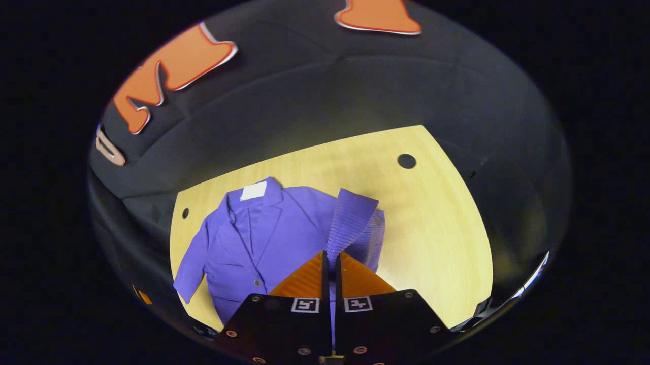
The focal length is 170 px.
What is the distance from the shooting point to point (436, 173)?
0.374 meters

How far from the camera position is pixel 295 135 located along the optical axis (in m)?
0.410

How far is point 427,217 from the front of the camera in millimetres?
323

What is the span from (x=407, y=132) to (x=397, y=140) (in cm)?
6.3

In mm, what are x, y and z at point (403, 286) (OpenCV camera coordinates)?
(160, 235, 251)

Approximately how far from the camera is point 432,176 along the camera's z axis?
37.3cm

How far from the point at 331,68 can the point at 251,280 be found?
1.729 feet

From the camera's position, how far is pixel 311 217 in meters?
0.374

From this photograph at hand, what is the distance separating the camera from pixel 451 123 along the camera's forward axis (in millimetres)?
406

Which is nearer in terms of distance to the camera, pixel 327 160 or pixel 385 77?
pixel 385 77

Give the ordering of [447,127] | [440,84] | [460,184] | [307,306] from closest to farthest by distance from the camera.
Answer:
1. [307,306]
2. [440,84]
3. [460,184]
4. [447,127]

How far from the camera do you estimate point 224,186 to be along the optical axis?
1.629 ft

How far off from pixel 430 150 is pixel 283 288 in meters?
0.519

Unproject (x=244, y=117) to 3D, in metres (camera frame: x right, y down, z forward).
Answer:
(-0.176, -0.168, 0.288)

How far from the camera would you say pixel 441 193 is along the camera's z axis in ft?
1.128

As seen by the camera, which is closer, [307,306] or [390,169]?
[307,306]

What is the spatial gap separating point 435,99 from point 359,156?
0.973ft

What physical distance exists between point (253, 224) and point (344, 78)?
1.430 ft

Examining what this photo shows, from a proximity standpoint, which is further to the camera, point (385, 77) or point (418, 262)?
point (418, 262)

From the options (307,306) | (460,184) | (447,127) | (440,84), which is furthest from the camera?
(447,127)

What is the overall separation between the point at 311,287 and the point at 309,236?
265 mm

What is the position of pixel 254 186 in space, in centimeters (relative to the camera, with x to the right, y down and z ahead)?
(-21.4, -0.1, 45.1)

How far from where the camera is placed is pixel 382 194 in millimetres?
378
